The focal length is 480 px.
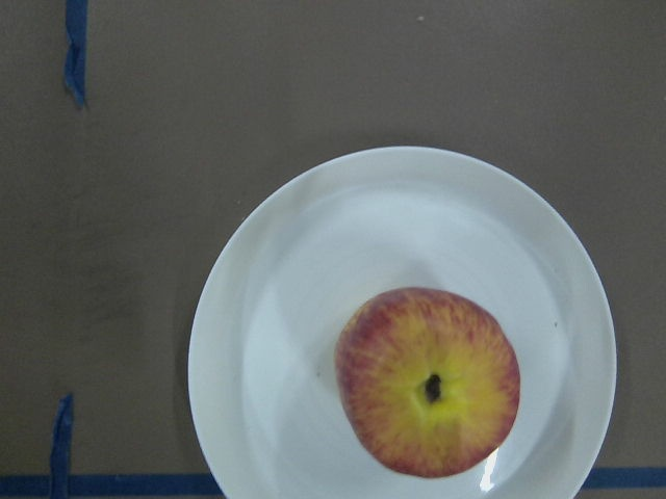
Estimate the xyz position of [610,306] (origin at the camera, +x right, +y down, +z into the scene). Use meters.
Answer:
(0.130, 0.026, 0.227)

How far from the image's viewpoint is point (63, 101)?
0.217 m

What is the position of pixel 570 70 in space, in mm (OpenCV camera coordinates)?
(112, -86, 227)

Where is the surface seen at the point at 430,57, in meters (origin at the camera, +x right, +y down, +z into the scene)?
(0.045, -0.090, 0.224)

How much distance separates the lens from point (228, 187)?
0.715 ft

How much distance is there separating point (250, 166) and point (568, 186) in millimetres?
148

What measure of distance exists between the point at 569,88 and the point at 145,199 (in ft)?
0.664

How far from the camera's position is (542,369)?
222 mm

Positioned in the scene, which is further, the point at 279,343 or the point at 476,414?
the point at 279,343

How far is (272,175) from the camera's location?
8.62 inches

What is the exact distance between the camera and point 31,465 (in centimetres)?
21.0

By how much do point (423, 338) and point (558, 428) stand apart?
83 millimetres

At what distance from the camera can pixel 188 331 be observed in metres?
0.216

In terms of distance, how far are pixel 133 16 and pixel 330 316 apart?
0.164 metres

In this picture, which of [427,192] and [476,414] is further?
[427,192]

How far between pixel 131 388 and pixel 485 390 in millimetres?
153

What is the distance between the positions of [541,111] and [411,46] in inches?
2.67

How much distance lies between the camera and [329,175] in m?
0.214

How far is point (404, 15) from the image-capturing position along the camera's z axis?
0.738ft

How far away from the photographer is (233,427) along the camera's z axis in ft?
0.697
